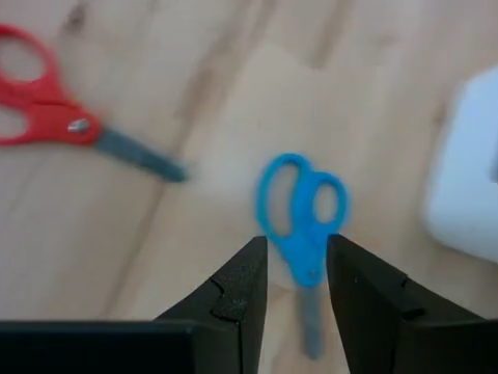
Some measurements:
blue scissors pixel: (x=298, y=220)
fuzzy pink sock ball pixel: no fuzzy pink sock ball in view
